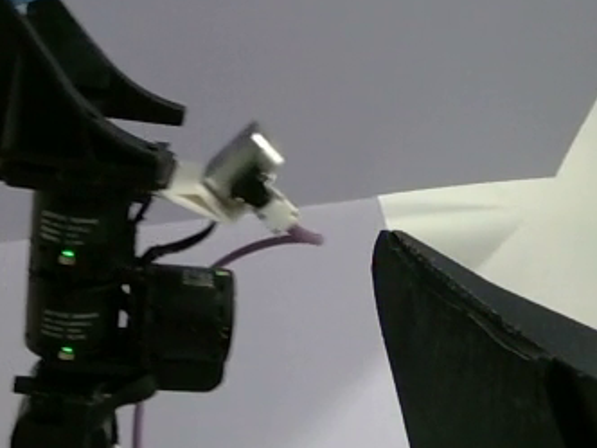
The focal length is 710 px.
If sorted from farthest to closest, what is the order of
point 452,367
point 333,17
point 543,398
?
point 333,17, point 452,367, point 543,398

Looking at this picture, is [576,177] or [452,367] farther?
[576,177]

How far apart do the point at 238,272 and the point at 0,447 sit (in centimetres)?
44.4

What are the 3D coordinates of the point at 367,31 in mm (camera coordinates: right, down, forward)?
(94, -265, 968)

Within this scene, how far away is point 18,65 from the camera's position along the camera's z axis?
29.4 cm

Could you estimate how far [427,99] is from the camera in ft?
3.642

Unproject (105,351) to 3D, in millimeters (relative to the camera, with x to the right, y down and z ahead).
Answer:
(-107, 71, 386)

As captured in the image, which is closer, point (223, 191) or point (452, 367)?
point (452, 367)

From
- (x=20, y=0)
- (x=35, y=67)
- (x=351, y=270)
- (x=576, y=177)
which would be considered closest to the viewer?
(x=35, y=67)

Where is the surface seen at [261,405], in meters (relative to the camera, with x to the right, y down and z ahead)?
(-0.056, 0.261, 1.047)

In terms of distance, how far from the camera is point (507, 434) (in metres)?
0.092

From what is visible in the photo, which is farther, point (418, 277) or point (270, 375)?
point (270, 375)

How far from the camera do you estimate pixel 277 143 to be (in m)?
1.113

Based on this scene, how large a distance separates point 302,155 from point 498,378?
1065 millimetres

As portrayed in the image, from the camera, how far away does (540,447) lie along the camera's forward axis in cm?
8.4

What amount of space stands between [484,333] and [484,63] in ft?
3.405

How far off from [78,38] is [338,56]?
641 mm

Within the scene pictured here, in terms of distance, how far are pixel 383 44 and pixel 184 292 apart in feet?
2.267

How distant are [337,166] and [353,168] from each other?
0.101 feet

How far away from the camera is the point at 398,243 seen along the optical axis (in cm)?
13.9

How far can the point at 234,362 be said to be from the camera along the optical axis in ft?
3.543

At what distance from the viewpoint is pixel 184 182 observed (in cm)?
34.9

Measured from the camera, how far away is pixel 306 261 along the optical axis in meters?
1.198
